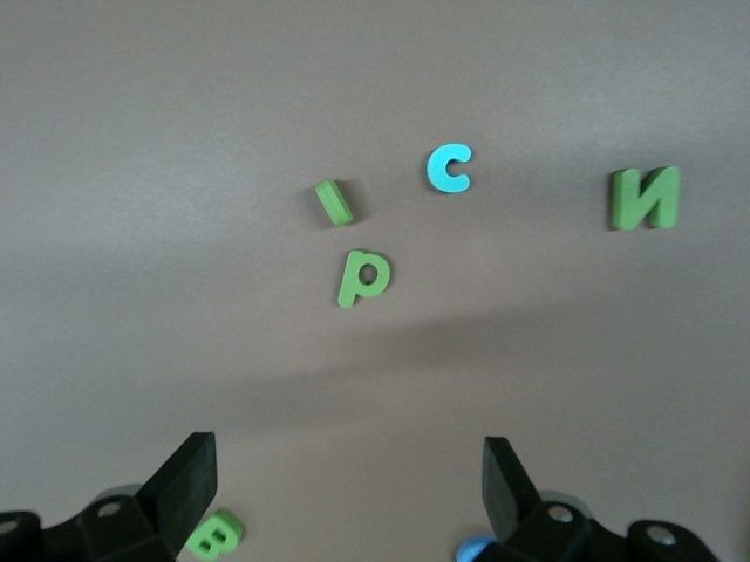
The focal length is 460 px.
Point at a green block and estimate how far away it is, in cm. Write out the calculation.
Position in the image: (329, 193)
Edges: (322, 181), (345, 223)
Span in pixels = sqrt((345 - 322)**2 + (223 - 181)**2) = 48 px
Real span ~ 2.4 cm
Distance from the camera = focal length * real span / span in pixels = 460 * 2.4 / 48 = 23.0 cm
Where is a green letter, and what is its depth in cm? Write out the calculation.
Position in the image: (355, 287)
Edges: (343, 277), (387, 286)
Span in pixels = sqrt((387 - 343)**2 + (286 - 277)**2) = 45 px
Real span ~ 2.5 cm
Distance from the camera = focal length * real span / span in pixels = 460 * 2.5 / 45 = 25.6 cm
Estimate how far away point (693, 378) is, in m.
0.267
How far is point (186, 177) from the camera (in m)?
0.247
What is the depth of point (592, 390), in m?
0.269
